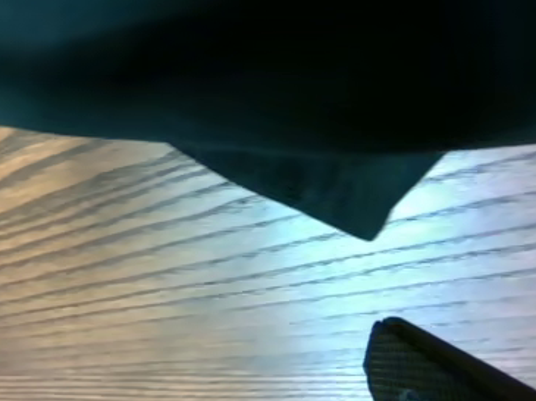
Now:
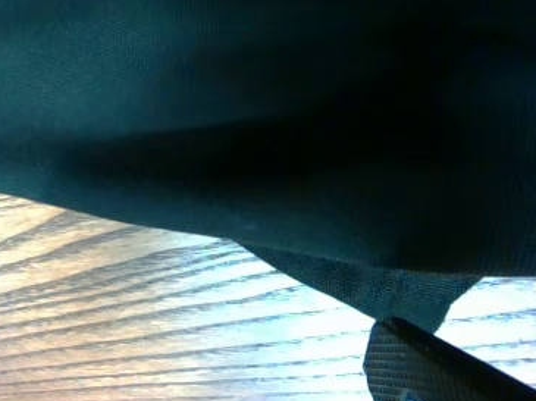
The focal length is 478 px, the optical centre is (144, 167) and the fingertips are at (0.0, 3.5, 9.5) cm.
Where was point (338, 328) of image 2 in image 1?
[291, 237]
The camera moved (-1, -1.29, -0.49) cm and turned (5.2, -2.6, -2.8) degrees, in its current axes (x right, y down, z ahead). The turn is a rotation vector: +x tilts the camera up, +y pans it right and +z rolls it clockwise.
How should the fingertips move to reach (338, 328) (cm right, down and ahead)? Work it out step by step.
In image 1: (291, 237)
Lens distortion: small
Without the rotation = (291, 237) rotated by (-5.2, 2.6, 2.8) degrees = (313, 291)
Disparity in y = 291 - 328 = -37 px
Pixels from centre = 291 - 167 = 124 px
Depth = (focal length * move down - pixels from centre * move ahead) / disparity = (478 * (-1.29) - 124 * (-0.49)) / (-37) = (-616.62 - (-60.76)) / (-37) = -555.86 / (-37) = 15.0 cm
Right of the camera = (x - centre x) * depth / focal length = (338 - 144) * 15.0 / 478 = 6.1 cm
Down from the camera = (y - centre y) * depth / focal length = (328 - 167) * 15.0 / 478 = 5.1 cm
From the fingertips = (right, down, depth) - fingertips = (6.1, 5.1, 15.0) - (0.0, 3.5, 9.5) = (6.1, 1.6, 5.5) cm
Between the fingers? no
